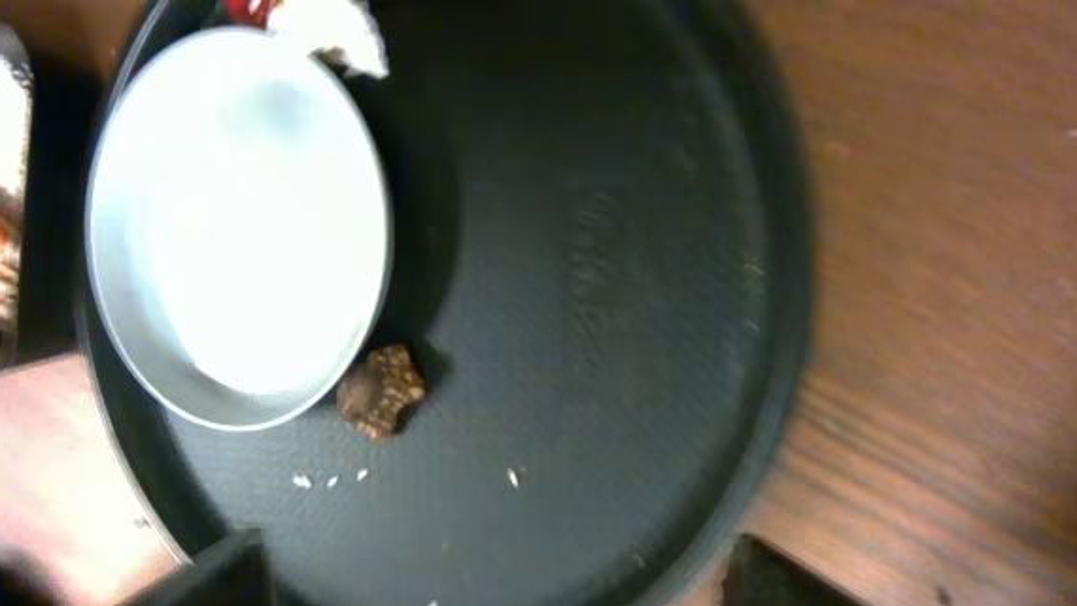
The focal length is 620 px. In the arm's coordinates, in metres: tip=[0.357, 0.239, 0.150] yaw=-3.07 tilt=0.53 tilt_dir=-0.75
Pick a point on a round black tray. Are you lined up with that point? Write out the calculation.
Round black tray: at (581, 121)
Where the gripper would land: (645, 408)
Gap right in the image ≈ -0.026 m
Gap up in the image ≈ 0.112 m
Image right, in the arm's axes = (cos(yaw), sin(yaw)) = (cos(-3.07), sin(-3.07)) = (-0.997, -0.072)
Image up, in the arm's axes = (-sin(yaw), cos(yaw)) = (0.072, -0.997)
Move = gap right × image right + gap up × image up = -0.026 × (-0.997, -0.072) + 0.112 × (0.072, -0.997) = (0.034, -0.110) m
New position = tip + move = (0.357, 0.239) + (0.034, -0.110) = (0.391, 0.129) m
Length of the move = √(0.034² + (-0.110)²) = 0.115 m
Lined up (within 0.02 m)? 0.115 ≥ 0.02, so no
